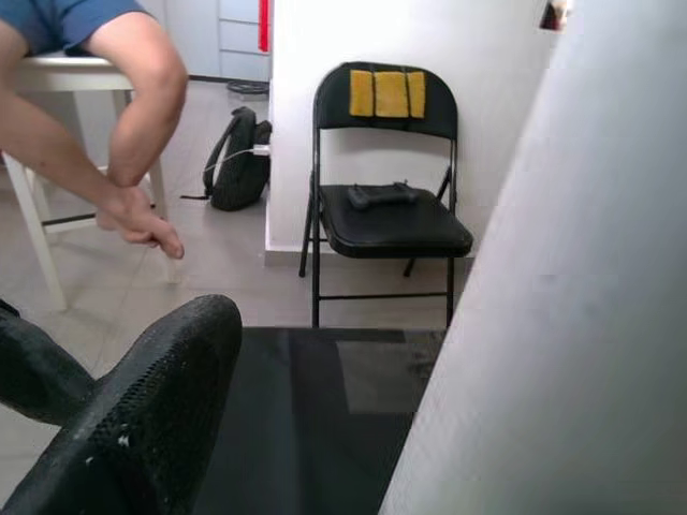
- How far off is point (x=169, y=133) from whoever took this picture in mm?
- 895 millimeters, roughly.
- Need to know if point (x=152, y=330) is further from the camera than point (x=318, y=144). Answer yes or no.
- No.
- Depth comparison between point (x=207, y=369) and point (x=365, y=109): which is farther?
- That's point (x=365, y=109).
- Which is nearest the camera out of point (x=366, y=196) and point (x=178, y=452)?
- Point (x=178, y=452) is closest.
